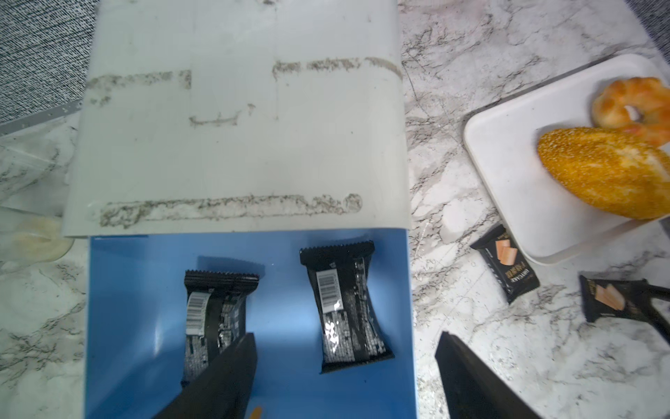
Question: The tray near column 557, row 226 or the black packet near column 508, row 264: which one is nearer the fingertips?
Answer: black packet

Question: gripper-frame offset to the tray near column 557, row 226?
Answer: 292 mm to the right, 69 mm down, 214 mm forward

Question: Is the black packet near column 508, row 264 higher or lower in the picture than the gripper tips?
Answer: higher

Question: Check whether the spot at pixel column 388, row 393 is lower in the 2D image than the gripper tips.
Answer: yes

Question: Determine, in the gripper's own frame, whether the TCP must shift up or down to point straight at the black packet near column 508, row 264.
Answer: down

